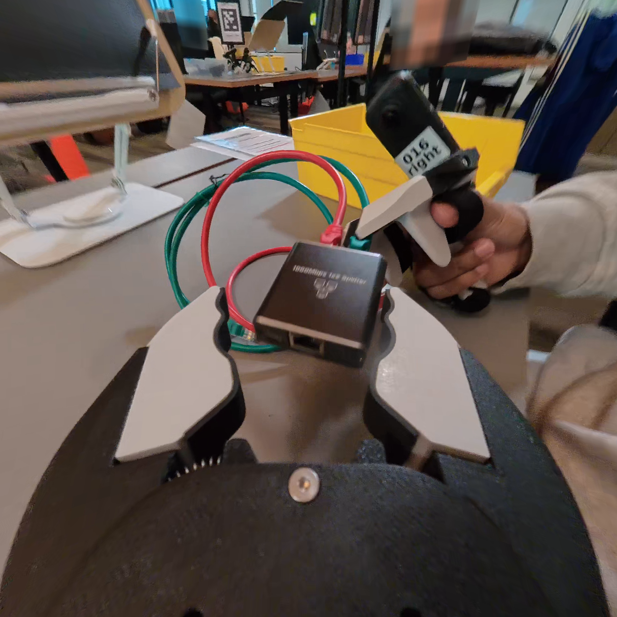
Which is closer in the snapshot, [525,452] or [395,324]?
[525,452]

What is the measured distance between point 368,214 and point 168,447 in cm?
14.6

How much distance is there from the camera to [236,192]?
18.17 inches

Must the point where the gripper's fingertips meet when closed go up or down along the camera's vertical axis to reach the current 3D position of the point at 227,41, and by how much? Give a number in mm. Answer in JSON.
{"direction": "up", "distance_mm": 2732}

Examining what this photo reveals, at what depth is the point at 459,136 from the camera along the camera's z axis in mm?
427

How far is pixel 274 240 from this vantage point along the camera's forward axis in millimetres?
347

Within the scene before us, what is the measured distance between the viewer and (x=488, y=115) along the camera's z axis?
65.54 inches

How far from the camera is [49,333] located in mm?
233

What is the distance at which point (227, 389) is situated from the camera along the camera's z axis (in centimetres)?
7.4

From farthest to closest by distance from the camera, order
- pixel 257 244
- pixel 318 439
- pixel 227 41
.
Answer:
pixel 227 41 > pixel 257 244 > pixel 318 439

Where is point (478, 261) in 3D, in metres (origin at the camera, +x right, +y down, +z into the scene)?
(0.133, -0.037, 0.203)

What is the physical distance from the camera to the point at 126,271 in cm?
29.8

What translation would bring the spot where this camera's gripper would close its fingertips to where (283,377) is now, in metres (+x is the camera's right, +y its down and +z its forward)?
(-0.018, 0.064, 0.059)

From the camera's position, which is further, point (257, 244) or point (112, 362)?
point (257, 244)

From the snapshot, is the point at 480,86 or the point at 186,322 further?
the point at 480,86

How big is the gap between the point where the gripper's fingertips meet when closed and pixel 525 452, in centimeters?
10.8

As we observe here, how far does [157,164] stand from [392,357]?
687 mm

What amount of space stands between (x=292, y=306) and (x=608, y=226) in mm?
277

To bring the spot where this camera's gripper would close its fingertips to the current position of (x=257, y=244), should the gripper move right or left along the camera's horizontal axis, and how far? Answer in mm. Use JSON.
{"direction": "left", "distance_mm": 65}

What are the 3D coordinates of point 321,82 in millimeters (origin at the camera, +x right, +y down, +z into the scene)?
(145, -2449, 2808)

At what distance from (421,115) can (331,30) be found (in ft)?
3.699

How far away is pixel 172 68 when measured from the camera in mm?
348

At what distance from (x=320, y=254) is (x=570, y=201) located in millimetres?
238

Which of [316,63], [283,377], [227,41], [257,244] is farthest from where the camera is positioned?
[316,63]

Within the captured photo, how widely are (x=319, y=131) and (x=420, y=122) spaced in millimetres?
199

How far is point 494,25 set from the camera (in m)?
1.201

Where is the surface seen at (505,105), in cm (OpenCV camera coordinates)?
(140.3, -145.2, 184.9)
